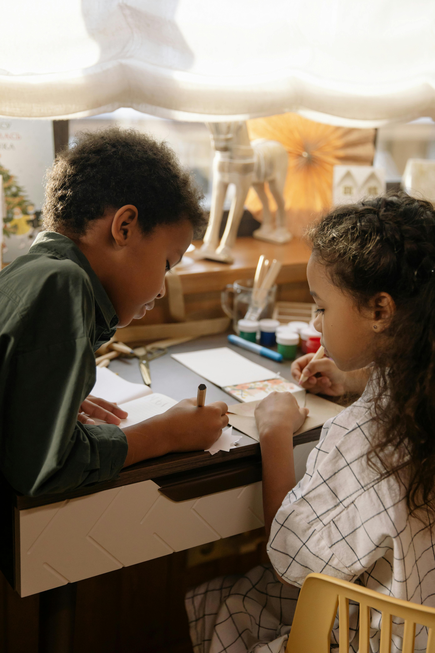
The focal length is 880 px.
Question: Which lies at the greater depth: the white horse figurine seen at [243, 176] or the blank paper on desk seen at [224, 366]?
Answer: The white horse figurine, it's more distant.

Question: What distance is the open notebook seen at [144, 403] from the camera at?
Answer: It's roughly 140 cm from the lens.

